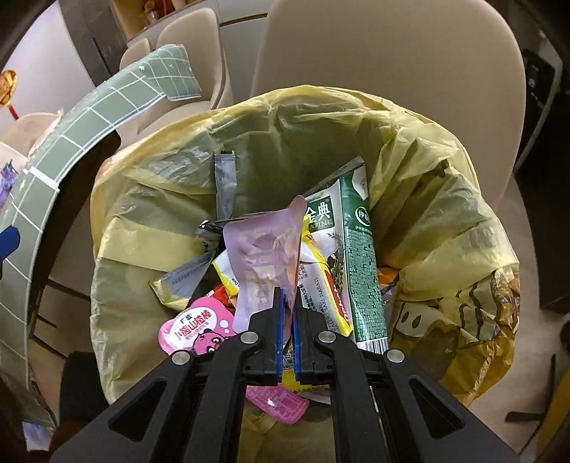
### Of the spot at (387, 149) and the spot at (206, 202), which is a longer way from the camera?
The spot at (206, 202)

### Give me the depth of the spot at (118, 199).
10.1 cm

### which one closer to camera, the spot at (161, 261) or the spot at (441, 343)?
The spot at (441, 343)

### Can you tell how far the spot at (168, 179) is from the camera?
12.0 cm

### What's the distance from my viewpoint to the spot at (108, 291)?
9.2 cm

